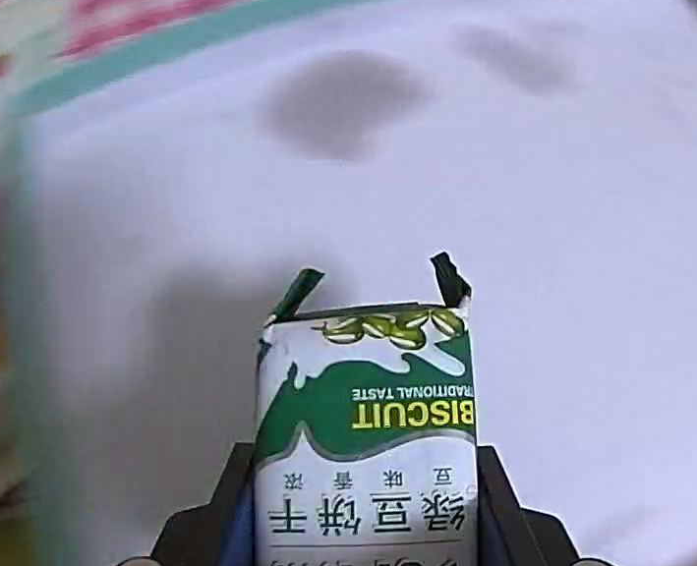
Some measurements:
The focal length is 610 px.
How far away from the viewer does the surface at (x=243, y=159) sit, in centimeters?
The surface at (x=243, y=159) sits about 20.0cm away.
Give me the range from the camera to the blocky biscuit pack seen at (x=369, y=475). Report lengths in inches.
Roughly 3.8in.
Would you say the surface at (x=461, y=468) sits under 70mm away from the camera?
nope
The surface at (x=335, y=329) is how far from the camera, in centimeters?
It's about 10.7cm away.
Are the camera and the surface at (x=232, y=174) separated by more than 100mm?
yep
